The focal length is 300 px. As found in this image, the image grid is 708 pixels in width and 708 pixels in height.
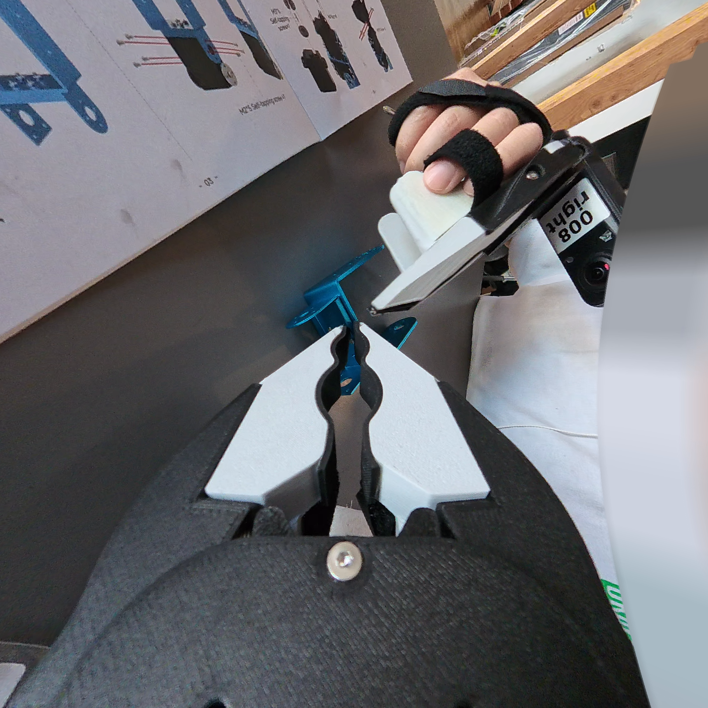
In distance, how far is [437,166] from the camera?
6.11 inches

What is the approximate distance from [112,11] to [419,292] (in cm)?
15.5

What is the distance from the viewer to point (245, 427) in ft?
0.264

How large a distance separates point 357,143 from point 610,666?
27.0cm

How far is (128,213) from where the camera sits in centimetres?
10.4

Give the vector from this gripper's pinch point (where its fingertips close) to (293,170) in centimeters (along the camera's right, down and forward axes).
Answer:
(-3.4, -8.9, 1.6)

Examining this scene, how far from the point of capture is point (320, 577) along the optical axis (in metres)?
0.048

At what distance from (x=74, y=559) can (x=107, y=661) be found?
66 mm

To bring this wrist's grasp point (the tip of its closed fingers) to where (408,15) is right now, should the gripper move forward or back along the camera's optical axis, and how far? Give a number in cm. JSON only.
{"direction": "forward", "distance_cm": 17.5}

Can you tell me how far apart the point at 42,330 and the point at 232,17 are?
0.160 meters

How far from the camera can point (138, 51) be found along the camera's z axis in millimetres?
107

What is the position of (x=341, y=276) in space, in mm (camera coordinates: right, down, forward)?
(-6, -39, 149)

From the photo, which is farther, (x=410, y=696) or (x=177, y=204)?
(x=177, y=204)

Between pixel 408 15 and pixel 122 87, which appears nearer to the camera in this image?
pixel 122 87

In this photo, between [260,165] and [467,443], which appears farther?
[260,165]

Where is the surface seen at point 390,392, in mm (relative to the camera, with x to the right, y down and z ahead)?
(11, 12, 92)

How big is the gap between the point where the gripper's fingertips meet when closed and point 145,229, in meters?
0.093

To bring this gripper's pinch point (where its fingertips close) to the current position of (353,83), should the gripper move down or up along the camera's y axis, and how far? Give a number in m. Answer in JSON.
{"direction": "up", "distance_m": 0.190}

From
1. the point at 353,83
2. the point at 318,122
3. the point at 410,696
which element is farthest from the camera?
the point at 353,83

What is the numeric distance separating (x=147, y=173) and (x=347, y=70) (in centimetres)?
19.6

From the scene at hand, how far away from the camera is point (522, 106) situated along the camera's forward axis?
0.166 m

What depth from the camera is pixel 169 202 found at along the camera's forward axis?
4.44 inches

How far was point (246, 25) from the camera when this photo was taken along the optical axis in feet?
0.475

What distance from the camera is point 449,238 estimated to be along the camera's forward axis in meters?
0.149

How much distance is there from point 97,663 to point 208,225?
5.24 inches

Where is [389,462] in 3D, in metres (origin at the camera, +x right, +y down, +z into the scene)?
(0.008, 0.026, 0.071)

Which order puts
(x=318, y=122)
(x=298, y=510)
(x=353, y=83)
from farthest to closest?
(x=353, y=83) → (x=318, y=122) → (x=298, y=510)
